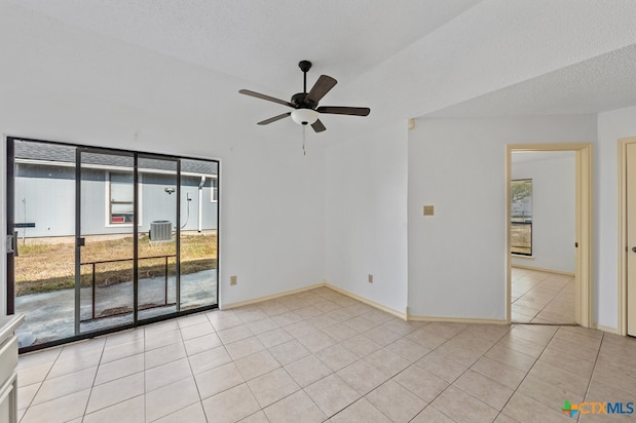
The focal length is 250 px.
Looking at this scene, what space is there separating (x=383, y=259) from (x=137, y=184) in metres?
3.27

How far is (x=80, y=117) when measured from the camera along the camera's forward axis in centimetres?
261

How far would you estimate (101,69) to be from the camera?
7.87ft

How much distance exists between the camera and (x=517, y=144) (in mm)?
2982

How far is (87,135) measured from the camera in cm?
267

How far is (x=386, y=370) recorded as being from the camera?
2170mm

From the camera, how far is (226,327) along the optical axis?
9.83 ft

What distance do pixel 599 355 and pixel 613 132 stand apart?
233 cm

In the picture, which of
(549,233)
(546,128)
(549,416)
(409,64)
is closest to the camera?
(549,416)

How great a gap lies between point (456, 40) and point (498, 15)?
0.30m

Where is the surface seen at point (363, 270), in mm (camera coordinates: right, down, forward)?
(695, 902, 3859)

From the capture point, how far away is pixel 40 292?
2.64m

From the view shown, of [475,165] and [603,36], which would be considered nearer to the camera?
[603,36]

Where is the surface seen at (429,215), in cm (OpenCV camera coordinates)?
(140, 5, 316)

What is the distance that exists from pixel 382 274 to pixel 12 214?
401 centimetres

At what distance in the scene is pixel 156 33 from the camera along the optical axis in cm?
207

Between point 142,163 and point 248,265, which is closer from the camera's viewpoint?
point 142,163

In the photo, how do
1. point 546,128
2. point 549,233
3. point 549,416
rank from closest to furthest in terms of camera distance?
point 549,416 < point 546,128 < point 549,233

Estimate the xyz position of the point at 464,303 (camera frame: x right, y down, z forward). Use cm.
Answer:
(179, 112, 306)

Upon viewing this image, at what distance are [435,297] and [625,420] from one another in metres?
1.62

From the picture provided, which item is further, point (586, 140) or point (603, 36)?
point (586, 140)

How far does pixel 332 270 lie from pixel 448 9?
3.67m

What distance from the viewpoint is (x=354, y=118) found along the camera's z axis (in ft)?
11.5
